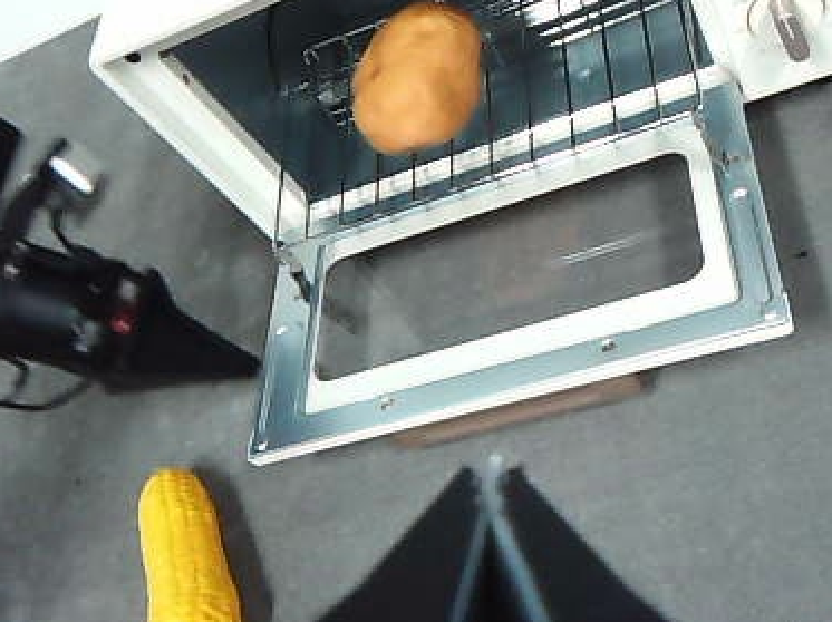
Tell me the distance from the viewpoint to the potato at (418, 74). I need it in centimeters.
Approx. 51.1 cm

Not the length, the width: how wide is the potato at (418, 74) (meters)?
Approx. 0.067 m

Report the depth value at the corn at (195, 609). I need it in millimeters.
Approx. 505 mm

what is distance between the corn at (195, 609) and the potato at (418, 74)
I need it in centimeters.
Approx. 29.2 cm

